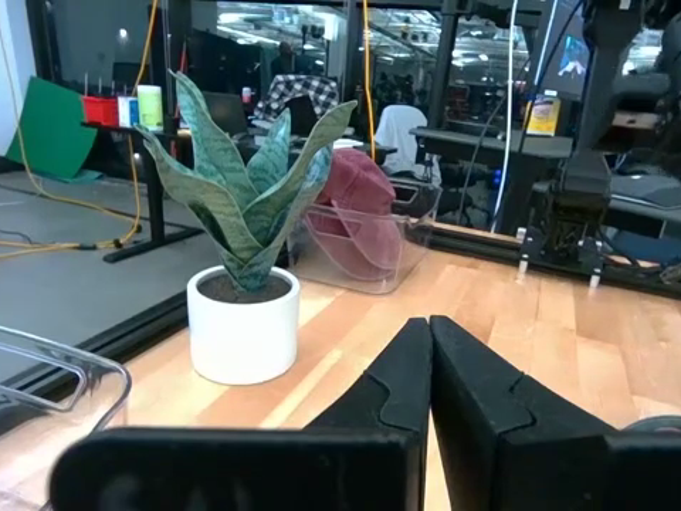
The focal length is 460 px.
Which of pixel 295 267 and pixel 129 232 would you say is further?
pixel 129 232

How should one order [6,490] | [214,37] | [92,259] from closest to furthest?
[6,490] → [92,259] → [214,37]

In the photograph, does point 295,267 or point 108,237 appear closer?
point 295,267

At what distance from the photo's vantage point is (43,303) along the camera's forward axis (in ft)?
7.45

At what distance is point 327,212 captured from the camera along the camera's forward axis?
553 millimetres

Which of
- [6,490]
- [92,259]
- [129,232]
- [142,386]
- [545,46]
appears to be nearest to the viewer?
[6,490]

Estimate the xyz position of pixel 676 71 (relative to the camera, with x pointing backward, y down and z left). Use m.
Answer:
(-0.339, -0.145, -0.264)

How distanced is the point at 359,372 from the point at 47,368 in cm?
25.4

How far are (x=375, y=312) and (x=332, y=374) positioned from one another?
0.438ft

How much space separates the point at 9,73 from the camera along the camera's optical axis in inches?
161.42

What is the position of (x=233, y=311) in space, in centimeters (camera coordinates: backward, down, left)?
(-37.7, 4.5, 8.5)

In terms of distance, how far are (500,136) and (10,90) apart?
4498mm

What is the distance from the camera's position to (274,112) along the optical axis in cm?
271.0

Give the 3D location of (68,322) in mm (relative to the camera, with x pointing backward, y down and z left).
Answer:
(-2118, 298, 1192)

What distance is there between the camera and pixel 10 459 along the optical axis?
31.6 centimetres

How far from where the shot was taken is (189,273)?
272.4 centimetres

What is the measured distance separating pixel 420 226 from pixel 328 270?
0.15 m

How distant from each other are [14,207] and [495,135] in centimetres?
371.2

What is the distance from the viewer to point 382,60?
403.9 cm

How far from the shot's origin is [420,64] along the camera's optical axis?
3.96 m

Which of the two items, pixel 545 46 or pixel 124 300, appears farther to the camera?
pixel 124 300

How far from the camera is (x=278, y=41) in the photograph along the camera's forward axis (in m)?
3.99

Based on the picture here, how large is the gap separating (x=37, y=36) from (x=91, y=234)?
256.2cm
